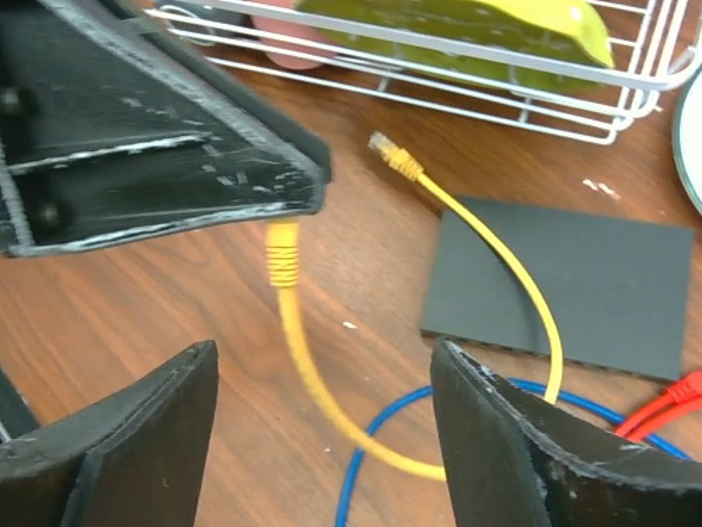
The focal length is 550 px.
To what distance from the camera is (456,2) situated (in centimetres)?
26.1

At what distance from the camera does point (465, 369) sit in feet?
0.383

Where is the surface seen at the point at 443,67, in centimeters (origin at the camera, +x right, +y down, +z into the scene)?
(6.1, -12.9, 37.1)

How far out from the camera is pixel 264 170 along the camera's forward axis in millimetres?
144

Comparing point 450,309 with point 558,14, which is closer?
point 558,14

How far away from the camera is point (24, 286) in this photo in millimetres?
454

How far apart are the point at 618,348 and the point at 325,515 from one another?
218 millimetres

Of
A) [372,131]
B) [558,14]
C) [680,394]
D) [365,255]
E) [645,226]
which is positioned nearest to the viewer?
[558,14]

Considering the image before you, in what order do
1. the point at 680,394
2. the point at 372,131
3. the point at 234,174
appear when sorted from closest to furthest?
the point at 234,174 < the point at 680,394 < the point at 372,131

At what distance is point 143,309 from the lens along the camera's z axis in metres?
0.431

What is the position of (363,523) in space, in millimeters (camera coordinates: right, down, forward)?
(8, 173, 359)

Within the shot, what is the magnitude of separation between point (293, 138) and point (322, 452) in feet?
0.896

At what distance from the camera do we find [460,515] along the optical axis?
112mm

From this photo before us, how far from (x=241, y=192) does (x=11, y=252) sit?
6.0cm

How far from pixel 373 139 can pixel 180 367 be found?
0.346 meters

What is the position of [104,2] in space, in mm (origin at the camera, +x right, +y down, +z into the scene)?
(-66, -70, 146)

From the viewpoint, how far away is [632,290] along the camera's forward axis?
0.355 m

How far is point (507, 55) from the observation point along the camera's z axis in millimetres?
314

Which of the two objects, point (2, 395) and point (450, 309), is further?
point (2, 395)

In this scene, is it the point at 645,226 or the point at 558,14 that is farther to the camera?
the point at 645,226

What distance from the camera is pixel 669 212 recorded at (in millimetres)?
392

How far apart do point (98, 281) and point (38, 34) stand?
0.352m

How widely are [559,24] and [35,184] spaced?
237 millimetres
